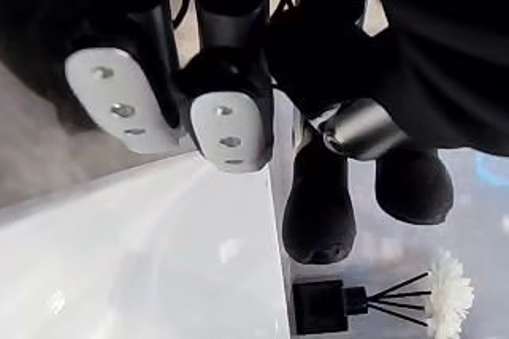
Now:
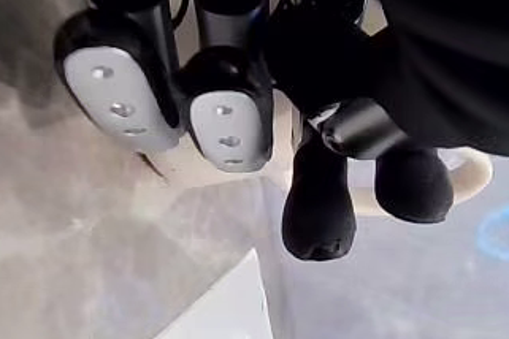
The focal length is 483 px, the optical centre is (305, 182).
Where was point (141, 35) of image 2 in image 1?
on the gripper
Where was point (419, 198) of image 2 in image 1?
on the gripper
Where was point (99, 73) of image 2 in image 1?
on the gripper
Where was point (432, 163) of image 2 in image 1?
on the gripper
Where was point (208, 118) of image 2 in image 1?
on the gripper
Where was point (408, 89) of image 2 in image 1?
on the gripper
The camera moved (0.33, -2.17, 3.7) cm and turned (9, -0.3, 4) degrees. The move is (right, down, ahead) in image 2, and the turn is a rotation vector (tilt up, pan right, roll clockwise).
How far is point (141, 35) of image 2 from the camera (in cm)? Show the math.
In image 1: it moves with the camera, so can't triangulate
Depth by eye ≈ 9.4 cm
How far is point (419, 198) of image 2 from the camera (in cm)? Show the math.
In image 1: it moves with the camera, so can't triangulate
Depth by eye ≈ 11.0 cm
